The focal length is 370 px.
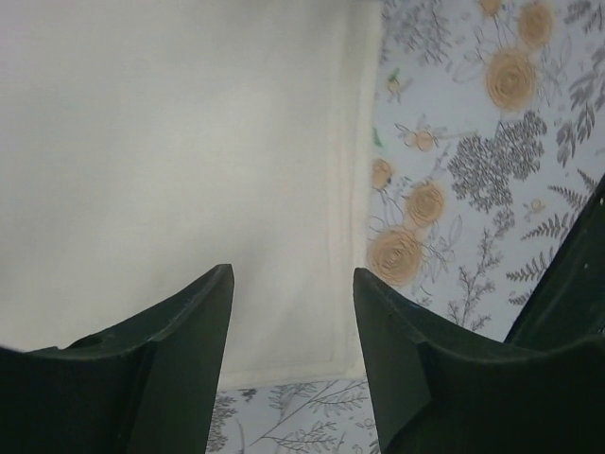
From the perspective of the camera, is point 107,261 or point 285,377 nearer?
point 107,261

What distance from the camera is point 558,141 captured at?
0.883 feet

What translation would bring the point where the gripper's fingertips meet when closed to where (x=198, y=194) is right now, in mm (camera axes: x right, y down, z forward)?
(-56, -40, 73)

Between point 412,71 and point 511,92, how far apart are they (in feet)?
0.25

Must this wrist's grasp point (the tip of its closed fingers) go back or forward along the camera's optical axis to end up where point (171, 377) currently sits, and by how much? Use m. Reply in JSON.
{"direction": "back", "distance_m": 0.067}

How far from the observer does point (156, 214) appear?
21.9 cm

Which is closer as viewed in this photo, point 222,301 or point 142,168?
point 222,301

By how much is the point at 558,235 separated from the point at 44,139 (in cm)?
35.1

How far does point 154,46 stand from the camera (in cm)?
20.9

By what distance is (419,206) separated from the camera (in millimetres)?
253

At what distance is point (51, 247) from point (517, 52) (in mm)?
327

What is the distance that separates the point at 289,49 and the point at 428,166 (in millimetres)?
118

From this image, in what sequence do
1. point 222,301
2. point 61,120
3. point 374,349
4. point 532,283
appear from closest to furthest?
point 374,349, point 222,301, point 61,120, point 532,283

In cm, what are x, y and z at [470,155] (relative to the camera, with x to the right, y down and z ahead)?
(12.2, -5.2, 25.6)

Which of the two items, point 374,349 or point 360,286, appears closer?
point 374,349

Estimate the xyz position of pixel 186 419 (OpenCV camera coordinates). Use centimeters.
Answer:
(-2.7, 4.8, 9.3)

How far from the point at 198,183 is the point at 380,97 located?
5.03 inches

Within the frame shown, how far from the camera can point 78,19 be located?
0.20 m

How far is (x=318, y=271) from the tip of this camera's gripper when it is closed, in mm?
95

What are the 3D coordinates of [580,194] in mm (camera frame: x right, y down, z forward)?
(217, -27, 278)

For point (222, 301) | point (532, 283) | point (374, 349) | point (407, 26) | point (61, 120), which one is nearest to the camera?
point (374, 349)

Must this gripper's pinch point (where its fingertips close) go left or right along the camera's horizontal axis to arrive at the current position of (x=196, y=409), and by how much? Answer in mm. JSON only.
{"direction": "left", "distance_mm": 26}

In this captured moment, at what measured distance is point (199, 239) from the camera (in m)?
0.23

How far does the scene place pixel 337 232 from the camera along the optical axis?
24.2 cm

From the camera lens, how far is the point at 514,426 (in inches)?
1.89

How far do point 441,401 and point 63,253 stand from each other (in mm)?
219

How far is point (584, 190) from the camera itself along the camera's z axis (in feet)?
0.91
